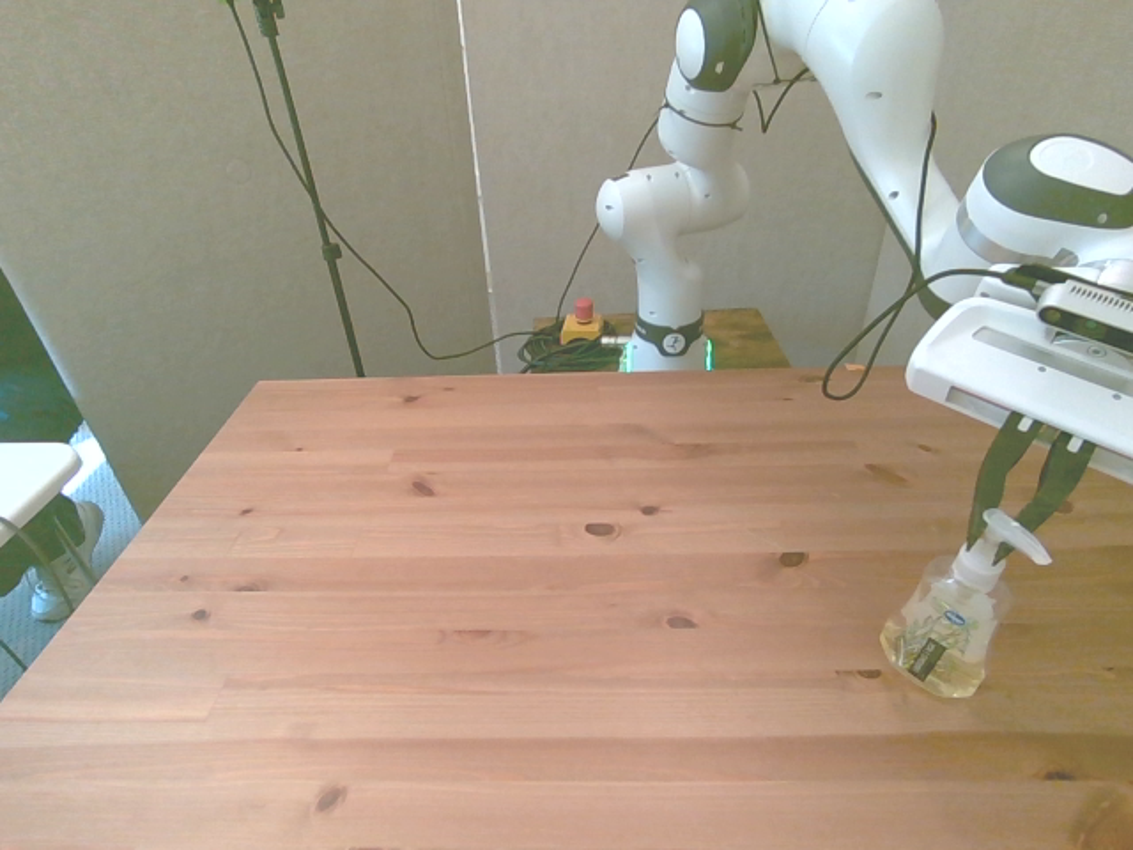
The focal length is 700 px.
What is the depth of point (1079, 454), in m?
0.44
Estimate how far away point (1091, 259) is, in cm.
49.2
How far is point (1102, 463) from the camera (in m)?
0.46
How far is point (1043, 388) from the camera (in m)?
0.46
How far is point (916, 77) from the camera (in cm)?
61.9
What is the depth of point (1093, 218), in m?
0.48
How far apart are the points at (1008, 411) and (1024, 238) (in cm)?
14.0
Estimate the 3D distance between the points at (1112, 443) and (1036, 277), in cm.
13.0
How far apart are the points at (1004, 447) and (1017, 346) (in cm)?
8.2
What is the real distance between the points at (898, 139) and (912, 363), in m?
0.28
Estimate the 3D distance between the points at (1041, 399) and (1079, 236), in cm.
13.0
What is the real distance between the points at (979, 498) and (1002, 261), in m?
0.21
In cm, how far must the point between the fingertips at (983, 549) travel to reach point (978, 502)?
3.0
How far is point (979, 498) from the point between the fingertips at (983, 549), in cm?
3.2
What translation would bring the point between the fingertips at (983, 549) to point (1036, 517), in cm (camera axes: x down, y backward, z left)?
-2.1, 0.8, -2.8
